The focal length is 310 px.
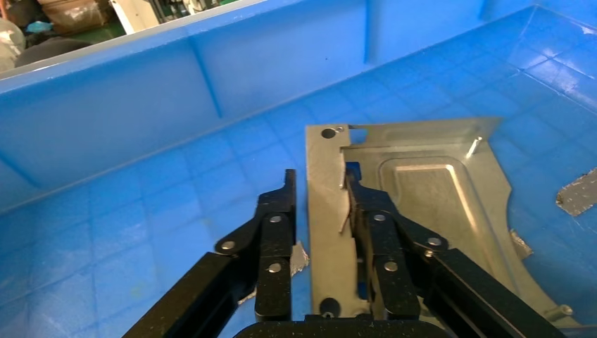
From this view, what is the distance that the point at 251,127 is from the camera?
298 millimetres

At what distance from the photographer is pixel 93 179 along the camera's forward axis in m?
0.273

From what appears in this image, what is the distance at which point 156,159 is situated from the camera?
0.283 metres

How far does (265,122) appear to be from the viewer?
0.301 m

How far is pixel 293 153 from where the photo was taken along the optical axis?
0.273m
